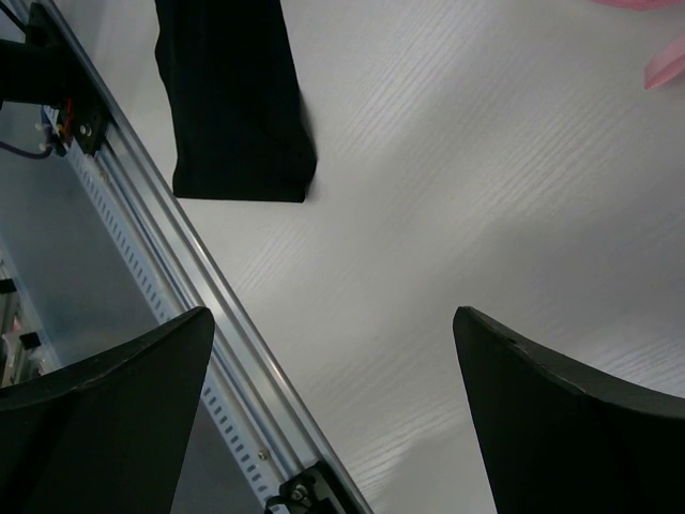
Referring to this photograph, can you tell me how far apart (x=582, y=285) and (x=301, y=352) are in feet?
0.69

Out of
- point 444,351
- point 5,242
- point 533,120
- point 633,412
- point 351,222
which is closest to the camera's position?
point 633,412

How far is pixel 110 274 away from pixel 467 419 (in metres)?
0.46

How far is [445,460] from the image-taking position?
270mm

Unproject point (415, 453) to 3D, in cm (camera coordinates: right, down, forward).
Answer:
(5.0, 13.1, 28.4)

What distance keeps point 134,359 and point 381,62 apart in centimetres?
21.7

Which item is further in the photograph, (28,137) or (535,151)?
(28,137)

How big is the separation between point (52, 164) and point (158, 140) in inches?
10.67

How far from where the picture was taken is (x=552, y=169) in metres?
0.20

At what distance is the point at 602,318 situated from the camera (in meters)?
0.20

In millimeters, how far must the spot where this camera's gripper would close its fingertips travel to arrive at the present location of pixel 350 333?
155

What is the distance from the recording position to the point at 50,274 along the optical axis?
648 millimetres

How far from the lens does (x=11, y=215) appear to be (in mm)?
717

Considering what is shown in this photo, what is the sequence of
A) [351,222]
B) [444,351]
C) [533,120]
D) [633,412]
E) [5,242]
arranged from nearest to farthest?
[633,412] → [533,120] → [444,351] → [351,222] → [5,242]

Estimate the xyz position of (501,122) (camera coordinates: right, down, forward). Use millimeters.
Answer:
(81, -70, 211)

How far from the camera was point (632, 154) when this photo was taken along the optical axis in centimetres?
18.1

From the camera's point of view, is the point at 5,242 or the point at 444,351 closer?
the point at 444,351

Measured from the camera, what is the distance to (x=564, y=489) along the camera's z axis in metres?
0.08

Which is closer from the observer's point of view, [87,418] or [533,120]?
[87,418]

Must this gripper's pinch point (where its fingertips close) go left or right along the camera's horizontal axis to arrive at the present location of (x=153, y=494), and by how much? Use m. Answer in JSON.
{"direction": "left", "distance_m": 0.043}

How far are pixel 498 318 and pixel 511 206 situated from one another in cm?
6.2

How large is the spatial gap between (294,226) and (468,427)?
180mm

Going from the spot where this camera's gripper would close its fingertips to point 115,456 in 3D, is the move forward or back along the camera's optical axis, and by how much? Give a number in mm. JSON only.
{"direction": "back", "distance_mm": 64}

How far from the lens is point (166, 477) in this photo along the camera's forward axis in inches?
4.32

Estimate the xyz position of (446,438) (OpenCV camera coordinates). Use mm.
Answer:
(67, 114, 267)

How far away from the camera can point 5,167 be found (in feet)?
2.26

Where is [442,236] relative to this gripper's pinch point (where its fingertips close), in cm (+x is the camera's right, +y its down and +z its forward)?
(6.2, -3.4, 9.4)
